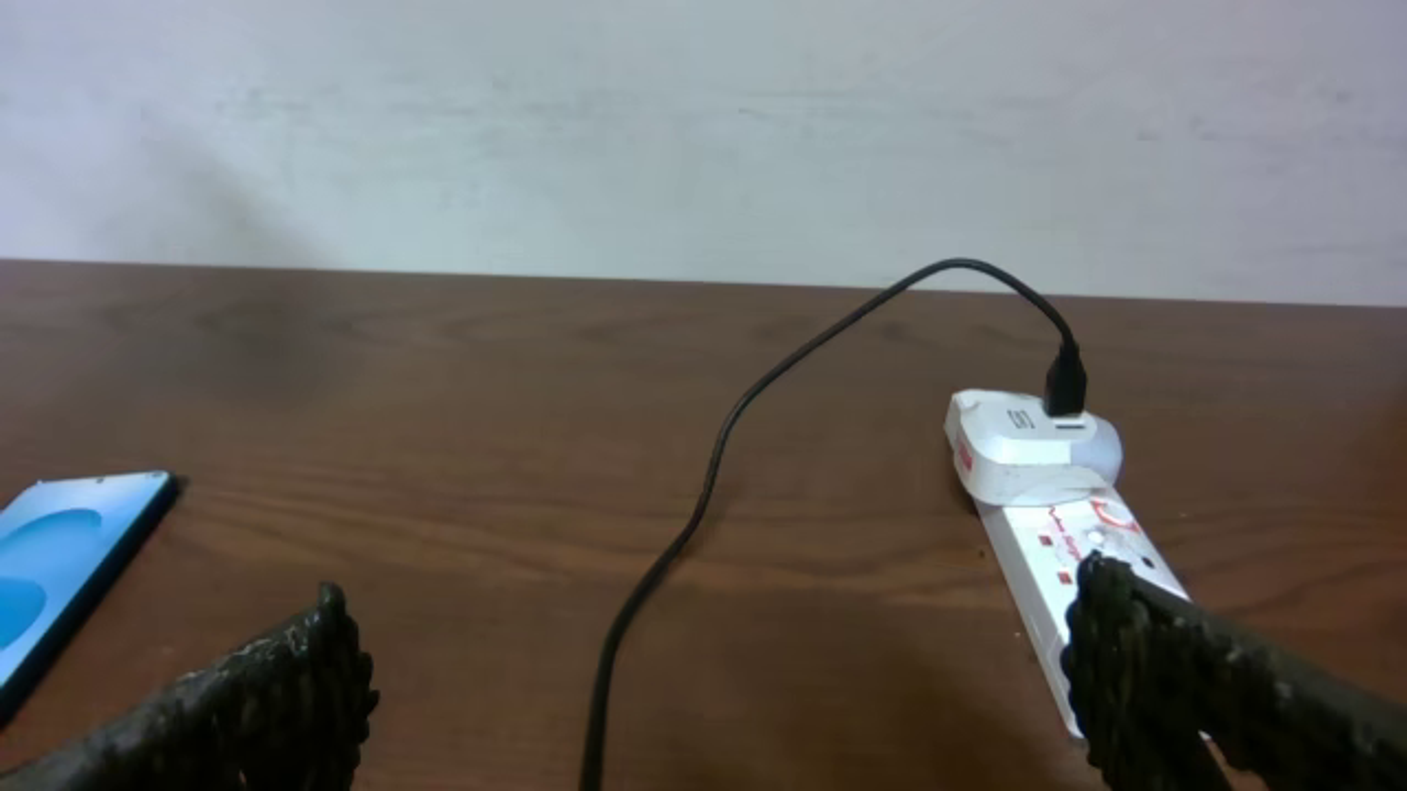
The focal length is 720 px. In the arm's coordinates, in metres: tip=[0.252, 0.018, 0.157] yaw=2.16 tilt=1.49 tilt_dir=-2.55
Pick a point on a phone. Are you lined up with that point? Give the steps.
Phone: at (75, 524)
Going straight down, the gripper lands: below the picture
Offset right in the picture ≈ -0.303 m
Offset up in the picture ≈ 0.199 m
Picture right, in the arm's axes = (cos(yaw), sin(yaw)) = (cos(2.16), sin(2.16)) = (-0.556, 0.831)
Picture up, in the arm's axes = (-sin(yaw), cos(yaw)) = (-0.831, -0.556)
Move = offset right × picture right + offset up × picture up = -0.303 × (-0.556, 0.831) + 0.199 × (-0.831, -0.556) = (0.003, -0.362) m
New position = tip + move = (0.252, 0.018) + (0.003, -0.362) = (0.255, -0.344) m
Length of the move = √(0.003² + (-0.362)²) = 0.362 m
Lined up (within 0.02 m)? 0.362 ≥ 0.02, so no
